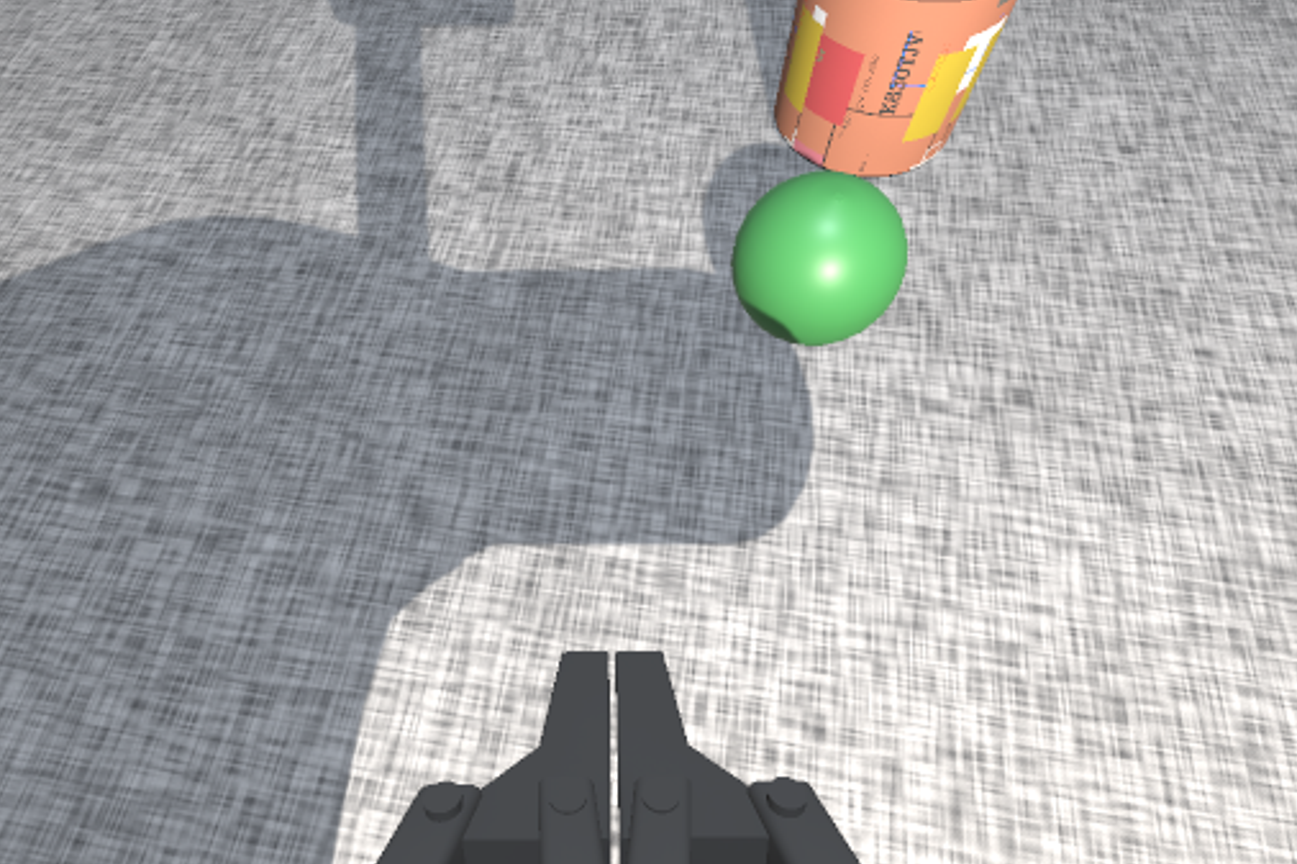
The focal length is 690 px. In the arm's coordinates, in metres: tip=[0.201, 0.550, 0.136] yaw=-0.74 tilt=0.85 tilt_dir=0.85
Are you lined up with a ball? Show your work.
Ball: pixel (818, 257)
Where the gripper would land if lowered vertically: (621, 719)
Error right in the image ≈ 0.063 m
Error up in the image ≈ 0.125 m
Image right, in the arm's axes = (cos(yaw), sin(yaw)) = (cos(-0.74), sin(-0.74)) = (0.738, -0.674)
Image up, in the arm's axes = (-sin(yaw), cos(yaw)) = (0.674, 0.738)
Move = error right * image right + error up * image up = 0.063 * (0.738, -0.674) + 0.125 * (0.674, 0.738) = (0.131, 0.050) m
Target = tip + move = (0.201, 0.550) + (0.131, 0.050) = (0.332, 0.600) m
Length of the move = sqrt(0.131^2 + 0.050^2) = 0.140 m
Lined up (within 0.02 m)? 0.140 >= 0.02, so no
